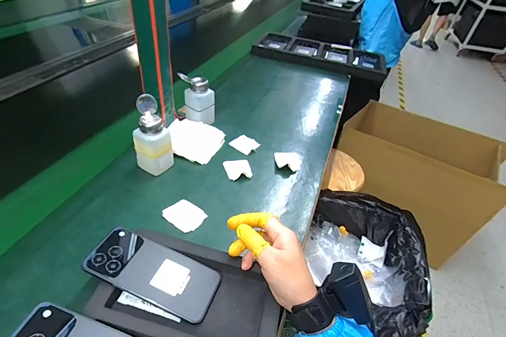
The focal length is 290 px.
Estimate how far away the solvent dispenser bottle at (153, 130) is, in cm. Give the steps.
Opposite edges: (143, 93), (158, 175)
True span parallel to the image plane ~ 15.0 cm
Apparent span = sqrt((158 - 143)**2 + (175 - 93)**2) = 83 px
Depth = focal length * true span / apparent span = 290 * 15.0 / 83 = 52.4 cm
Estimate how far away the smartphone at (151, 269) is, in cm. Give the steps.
Opposite edges: (97, 245), (211, 302)
True span parallel to the image plane ~ 16.4 cm
Apparent span = sqrt((211 - 97)**2 + (302 - 245)**2) = 127 px
Depth = focal length * true span / apparent span = 290 * 16.4 / 127 = 37.4 cm
